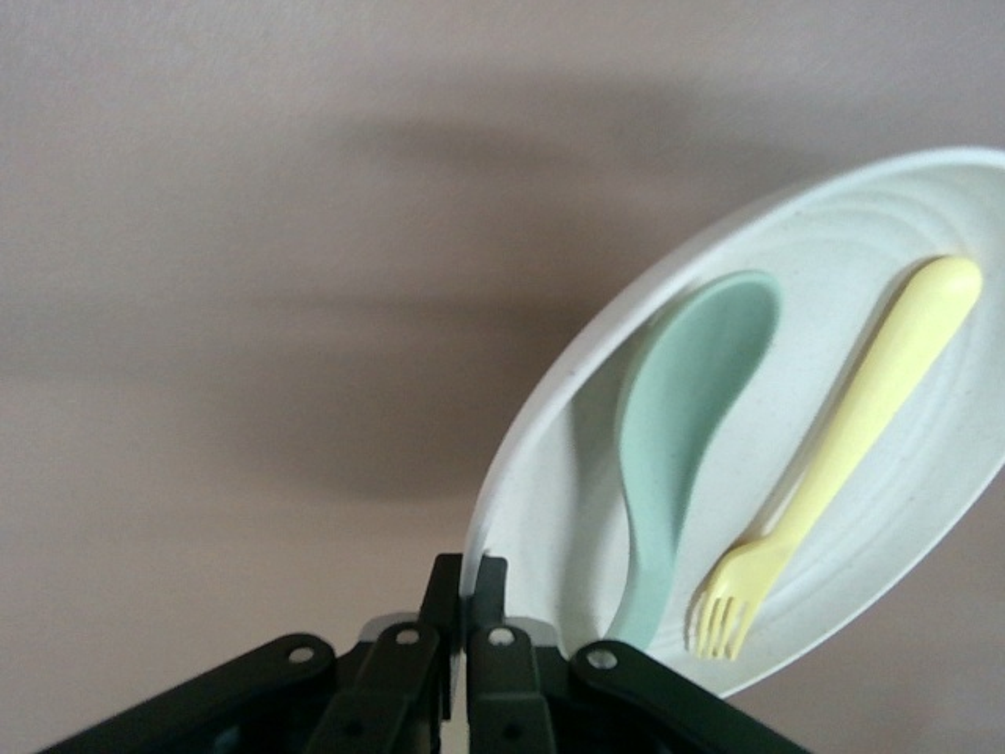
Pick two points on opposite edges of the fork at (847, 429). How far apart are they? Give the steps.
True span ≈ 15.1 cm
Edge pixels: (696, 655), (963, 258)
Span in pixels = √((963 − 696)² + (655 − 258)²) = 478 px
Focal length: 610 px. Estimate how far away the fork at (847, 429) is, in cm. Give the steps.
Distance = focal length × true span ÷ span in pixels = 610 × 15.1 ÷ 478 = 19.3 cm
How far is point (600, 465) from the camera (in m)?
0.158
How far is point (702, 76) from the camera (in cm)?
26.2
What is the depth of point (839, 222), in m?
0.138
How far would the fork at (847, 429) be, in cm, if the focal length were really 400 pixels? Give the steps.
Distance = focal length × true span ÷ span in pixels = 400 × 15.1 ÷ 478 = 12.6 cm
